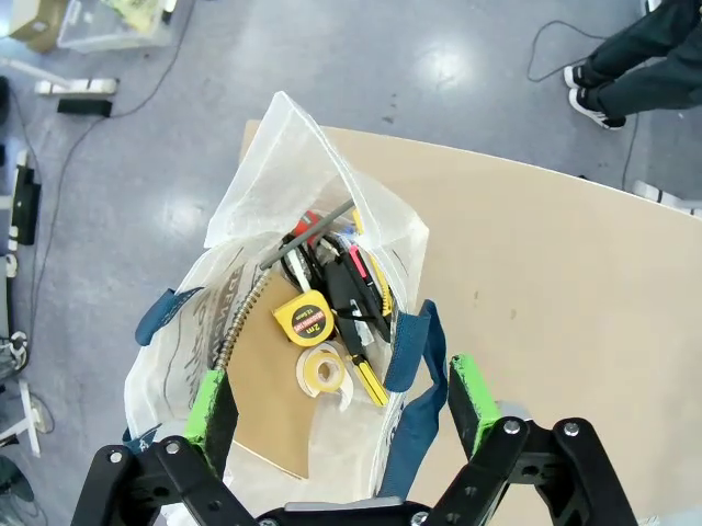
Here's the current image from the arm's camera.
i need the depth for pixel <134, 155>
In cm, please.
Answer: Its depth is about 140.0 cm.
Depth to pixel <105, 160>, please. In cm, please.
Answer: Close to 141.3 cm.
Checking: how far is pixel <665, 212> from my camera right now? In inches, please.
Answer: Around 17.6 in.
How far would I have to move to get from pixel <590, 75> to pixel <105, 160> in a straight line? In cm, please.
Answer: I'd say 192.5 cm.
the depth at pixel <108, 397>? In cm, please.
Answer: About 158.4 cm.
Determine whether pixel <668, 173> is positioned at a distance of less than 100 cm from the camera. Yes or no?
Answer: No
